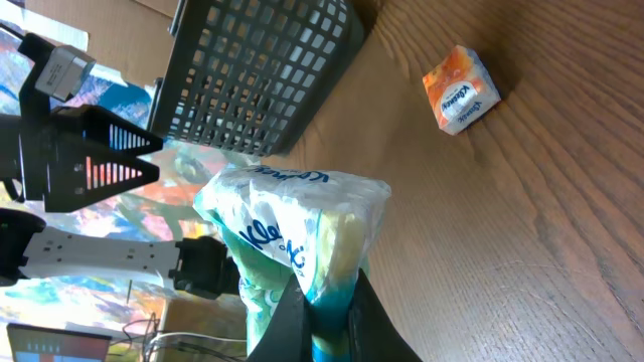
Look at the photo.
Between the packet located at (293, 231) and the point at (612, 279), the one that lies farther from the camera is the point at (612, 279).
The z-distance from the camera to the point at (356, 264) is 81 millimetres.
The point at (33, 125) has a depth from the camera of 273 millimetres.
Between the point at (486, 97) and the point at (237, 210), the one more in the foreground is the point at (237, 210).
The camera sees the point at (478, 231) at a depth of 267 millimetres.
